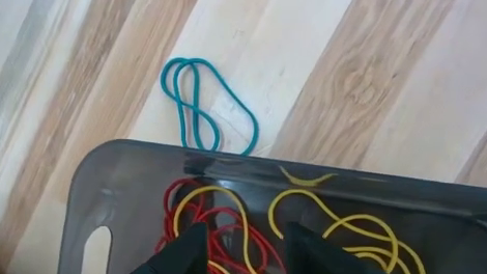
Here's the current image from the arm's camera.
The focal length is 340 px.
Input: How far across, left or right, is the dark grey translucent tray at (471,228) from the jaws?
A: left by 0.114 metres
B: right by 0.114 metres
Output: B
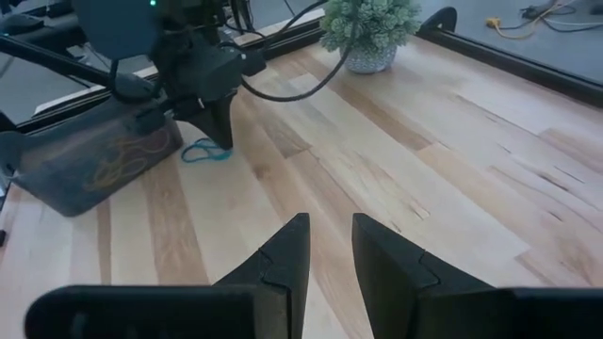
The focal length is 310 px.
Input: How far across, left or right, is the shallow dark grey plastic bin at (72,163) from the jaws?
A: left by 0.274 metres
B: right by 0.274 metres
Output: A
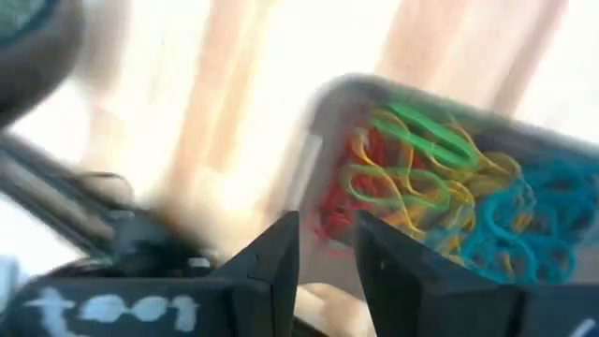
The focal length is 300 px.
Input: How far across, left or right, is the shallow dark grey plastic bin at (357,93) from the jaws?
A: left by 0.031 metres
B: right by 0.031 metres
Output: B
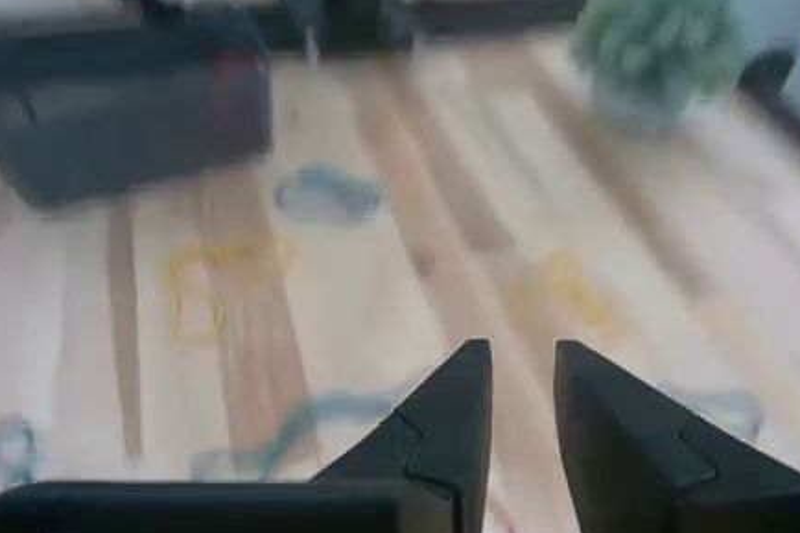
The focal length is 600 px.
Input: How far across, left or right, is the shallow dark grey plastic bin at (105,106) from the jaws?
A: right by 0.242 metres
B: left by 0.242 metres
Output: B
